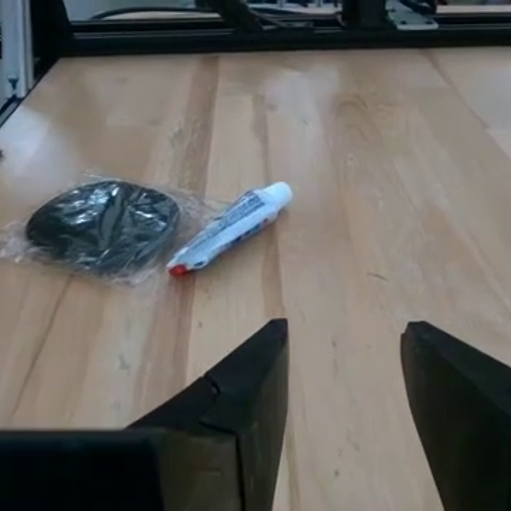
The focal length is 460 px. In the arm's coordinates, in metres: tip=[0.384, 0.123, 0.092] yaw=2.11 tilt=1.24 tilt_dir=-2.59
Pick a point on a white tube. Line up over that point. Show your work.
White tube: at (232, 226)
Where the gripper would land: (337, 506)
Offset right in the picture ≈ -0.051 m
Offset up in the picture ≈ 0.142 m
Picture right, in the arm's axes = (cos(yaw), sin(yaw)) = (cos(2.11), sin(2.11)) = (-0.513, 0.858)
Picture up, in the arm's axes = (-sin(yaw), cos(yaw)) = (-0.858, -0.513)
Move = offset right × picture right + offset up × picture up = -0.051 × (-0.513, 0.858) + 0.142 × (-0.858, -0.513) = (-0.096, -0.117) m
Target = tip + move = (0.384, 0.123) + (-0.096, -0.117) = (0.288, 0.006) m
Distance to move = √((-0.096)² + (-0.117)²) = 0.151 m
Lined up already (within 0.02 m)? 0.151 ≥ 0.02, so no
